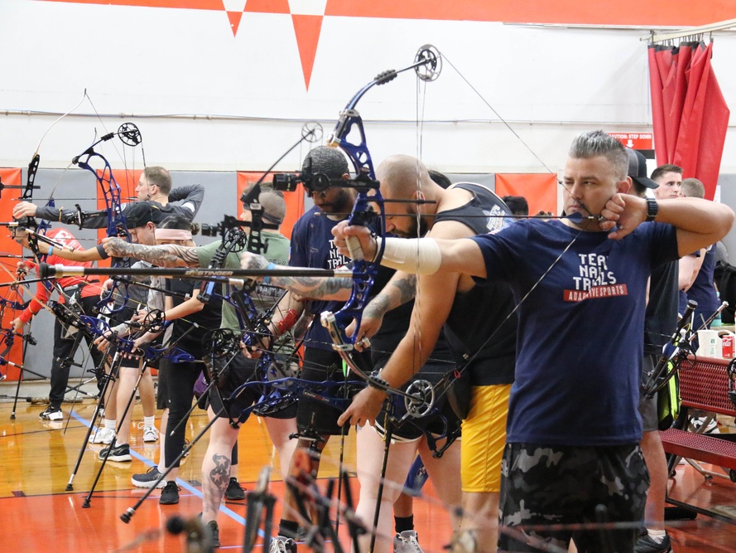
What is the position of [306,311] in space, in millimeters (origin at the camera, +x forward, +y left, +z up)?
(5451, 190, -108)

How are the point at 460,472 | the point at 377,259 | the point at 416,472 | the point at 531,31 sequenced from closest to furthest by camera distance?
the point at 377,259 < the point at 460,472 < the point at 416,472 < the point at 531,31

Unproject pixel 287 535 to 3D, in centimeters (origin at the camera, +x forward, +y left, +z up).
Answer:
(598, 27, -88)

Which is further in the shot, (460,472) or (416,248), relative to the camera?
(460,472)

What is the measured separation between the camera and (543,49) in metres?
9.77

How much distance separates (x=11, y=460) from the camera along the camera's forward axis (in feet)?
33.9

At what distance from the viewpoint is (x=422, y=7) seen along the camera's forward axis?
930 centimetres

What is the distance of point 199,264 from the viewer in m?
4.99

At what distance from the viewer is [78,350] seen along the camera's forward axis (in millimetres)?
13811

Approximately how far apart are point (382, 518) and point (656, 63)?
30.0 ft

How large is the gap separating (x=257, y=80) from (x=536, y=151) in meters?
4.80

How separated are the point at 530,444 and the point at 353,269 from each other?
1.89ft

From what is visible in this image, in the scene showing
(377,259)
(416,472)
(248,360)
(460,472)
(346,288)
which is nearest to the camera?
(377,259)

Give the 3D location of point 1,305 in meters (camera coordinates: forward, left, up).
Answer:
(13.23, 2.76, -0.22)

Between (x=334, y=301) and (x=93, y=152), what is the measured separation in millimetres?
2832

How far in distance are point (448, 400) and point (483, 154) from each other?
2376 millimetres

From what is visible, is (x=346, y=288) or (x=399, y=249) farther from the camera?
(x=346, y=288)

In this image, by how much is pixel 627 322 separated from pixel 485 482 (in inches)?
35.0

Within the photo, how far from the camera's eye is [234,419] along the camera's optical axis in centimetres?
643

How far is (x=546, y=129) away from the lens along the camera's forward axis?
756 cm

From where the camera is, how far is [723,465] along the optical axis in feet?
22.3

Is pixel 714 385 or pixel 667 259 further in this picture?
pixel 714 385

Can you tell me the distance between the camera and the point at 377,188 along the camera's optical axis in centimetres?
389
